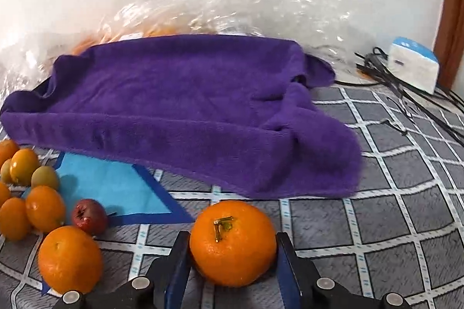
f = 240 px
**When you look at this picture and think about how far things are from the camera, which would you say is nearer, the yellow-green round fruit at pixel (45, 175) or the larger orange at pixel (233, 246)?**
the larger orange

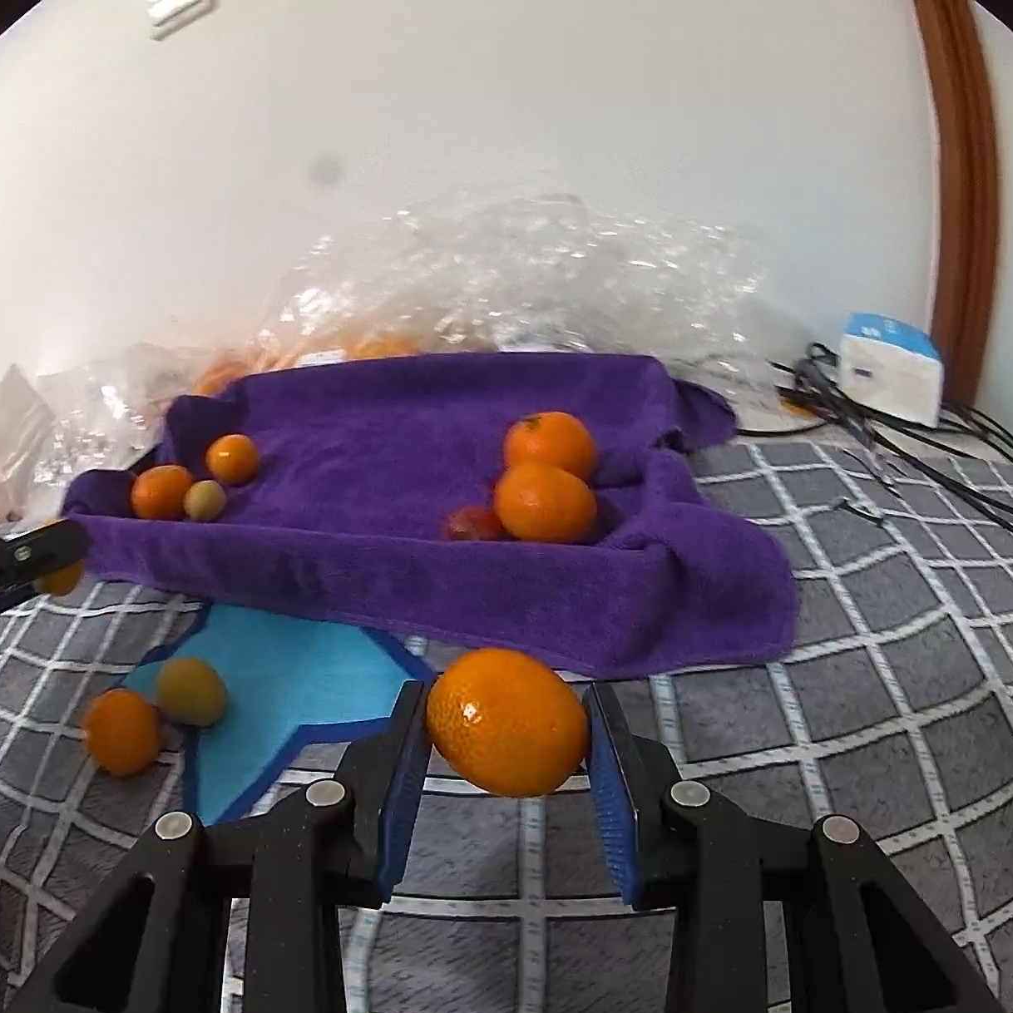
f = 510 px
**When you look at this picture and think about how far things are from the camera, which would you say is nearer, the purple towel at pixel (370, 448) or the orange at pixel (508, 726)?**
the orange

